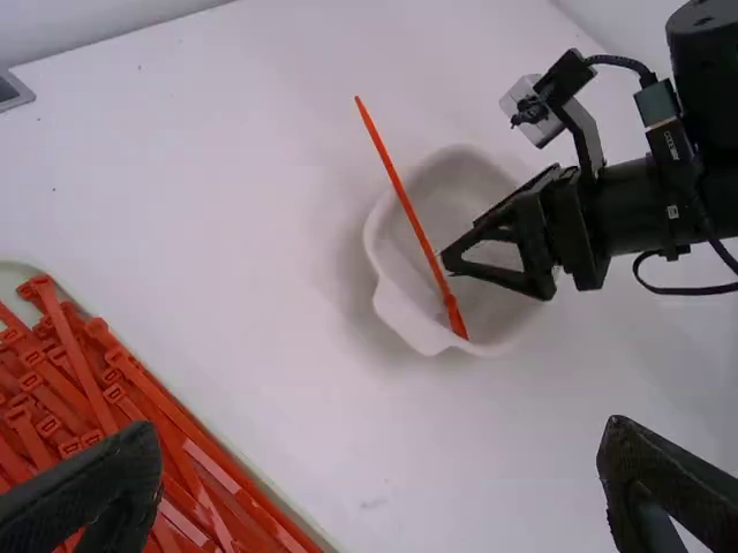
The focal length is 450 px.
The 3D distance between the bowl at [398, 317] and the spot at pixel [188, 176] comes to eighteen centimetres.
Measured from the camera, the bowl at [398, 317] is twenty-nine centimetres away.
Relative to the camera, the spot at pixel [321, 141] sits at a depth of thirty-nine centimetres.
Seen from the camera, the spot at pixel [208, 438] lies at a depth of twenty-four centimetres.
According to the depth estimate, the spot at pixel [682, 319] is forty-nine centimetres from the camera.
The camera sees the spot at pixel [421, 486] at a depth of twenty-nine centimetres.
